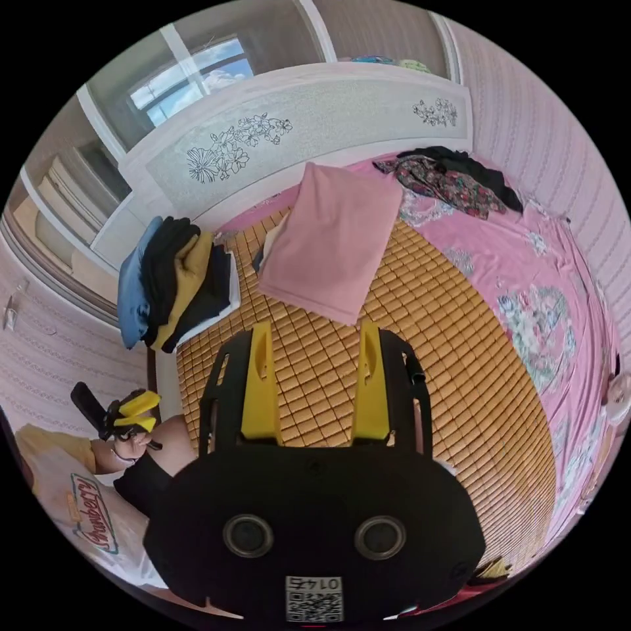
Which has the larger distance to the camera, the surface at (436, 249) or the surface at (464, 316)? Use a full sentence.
In terms of distance to the camera, between the surface at (436, 249) and the surface at (464, 316) the larger belongs to the surface at (436, 249).
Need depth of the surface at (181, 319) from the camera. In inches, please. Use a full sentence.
The z-distance from the camera to the surface at (181, 319) is 14.4 inches.
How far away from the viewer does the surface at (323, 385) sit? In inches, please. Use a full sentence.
In this image, the depth of the surface at (323, 385) is roughly 13.8 inches.
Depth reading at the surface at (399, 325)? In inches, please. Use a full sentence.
Relative to the camera, the surface at (399, 325) sits at a depth of 14.2 inches.
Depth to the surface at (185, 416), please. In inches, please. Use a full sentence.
Measured from the camera, the surface at (185, 416) is 15.4 inches away.
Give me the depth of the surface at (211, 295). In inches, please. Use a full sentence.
The surface at (211, 295) is at a depth of 14.2 inches.
